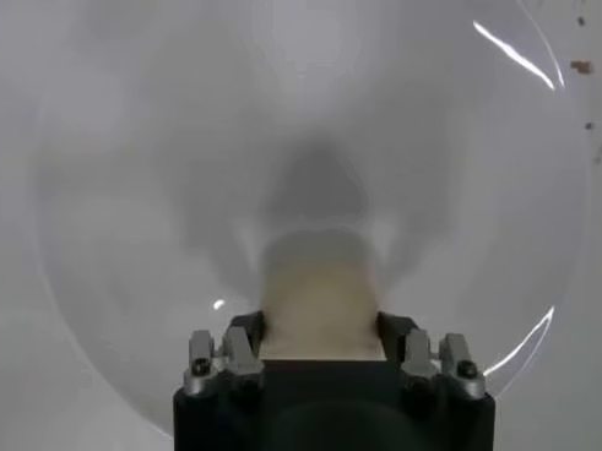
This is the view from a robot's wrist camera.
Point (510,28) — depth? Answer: roughly 0.237 meters
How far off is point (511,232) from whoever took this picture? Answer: roughly 0.255 meters
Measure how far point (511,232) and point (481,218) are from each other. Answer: roughly 0.022 meters
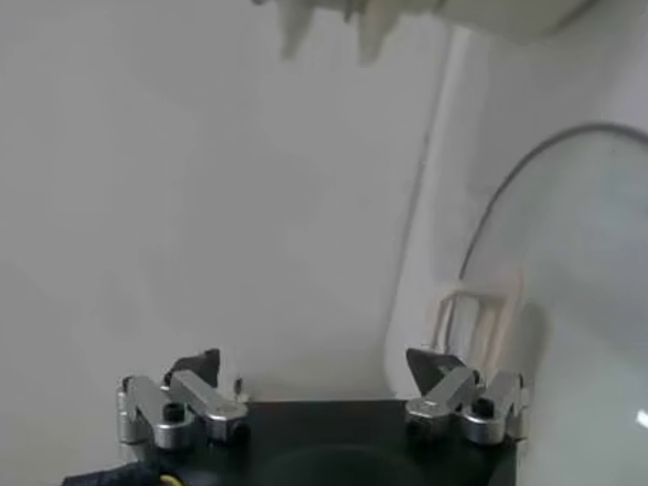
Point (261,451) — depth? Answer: roughly 0.146 meters
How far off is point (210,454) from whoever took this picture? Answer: roughly 0.144 meters
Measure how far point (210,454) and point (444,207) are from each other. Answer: roughly 0.439 meters
